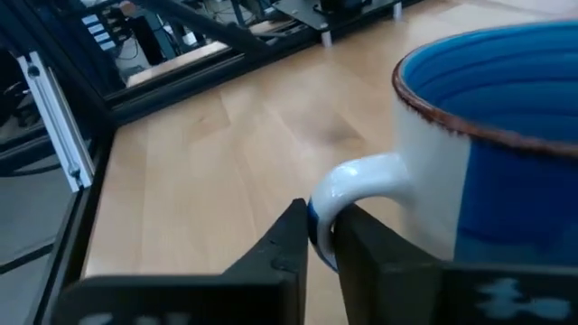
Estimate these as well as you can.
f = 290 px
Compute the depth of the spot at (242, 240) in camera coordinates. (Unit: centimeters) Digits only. 19.0
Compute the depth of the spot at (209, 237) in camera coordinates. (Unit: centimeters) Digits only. 20.0
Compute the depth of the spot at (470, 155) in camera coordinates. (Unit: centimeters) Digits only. 6.9
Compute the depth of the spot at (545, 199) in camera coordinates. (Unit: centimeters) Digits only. 6.4
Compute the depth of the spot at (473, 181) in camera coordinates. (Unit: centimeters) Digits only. 7.1
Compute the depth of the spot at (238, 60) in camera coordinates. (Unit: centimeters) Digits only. 38.8
